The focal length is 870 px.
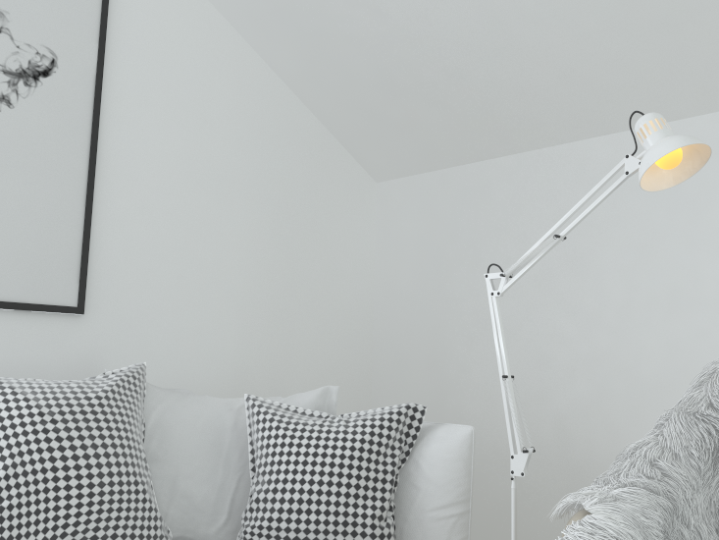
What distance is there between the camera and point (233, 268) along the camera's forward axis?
2907 millimetres

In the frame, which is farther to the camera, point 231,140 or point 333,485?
point 231,140

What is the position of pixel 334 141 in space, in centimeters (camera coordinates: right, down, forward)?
(-9, -48, 325)

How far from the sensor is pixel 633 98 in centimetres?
246

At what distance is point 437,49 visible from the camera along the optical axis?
2634 millimetres

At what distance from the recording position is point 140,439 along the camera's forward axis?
2088 millimetres

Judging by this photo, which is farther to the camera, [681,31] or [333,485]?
[681,31]

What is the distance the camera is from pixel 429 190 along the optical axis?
3165 millimetres

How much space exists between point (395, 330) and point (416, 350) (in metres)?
0.13

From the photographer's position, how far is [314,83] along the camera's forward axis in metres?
3.04

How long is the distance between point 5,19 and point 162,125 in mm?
541

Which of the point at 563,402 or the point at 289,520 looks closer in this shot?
the point at 289,520

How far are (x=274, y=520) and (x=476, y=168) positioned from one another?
58.1 inches

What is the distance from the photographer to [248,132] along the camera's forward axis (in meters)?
2.98

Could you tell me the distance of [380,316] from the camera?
3.29 meters

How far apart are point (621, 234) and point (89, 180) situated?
5.16 feet

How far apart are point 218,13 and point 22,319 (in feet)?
3.96

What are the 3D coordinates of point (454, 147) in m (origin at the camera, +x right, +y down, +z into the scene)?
(0.33, -0.42, 2.99)

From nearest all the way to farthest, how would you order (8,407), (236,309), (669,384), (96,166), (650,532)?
(650,532) < (8,407) < (669,384) < (96,166) < (236,309)

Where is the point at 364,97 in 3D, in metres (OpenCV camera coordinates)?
(0.02, -0.59, 2.98)

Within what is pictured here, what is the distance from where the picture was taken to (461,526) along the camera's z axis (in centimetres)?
202

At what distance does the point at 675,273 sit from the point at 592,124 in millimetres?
525

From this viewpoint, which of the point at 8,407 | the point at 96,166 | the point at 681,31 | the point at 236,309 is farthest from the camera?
the point at 236,309
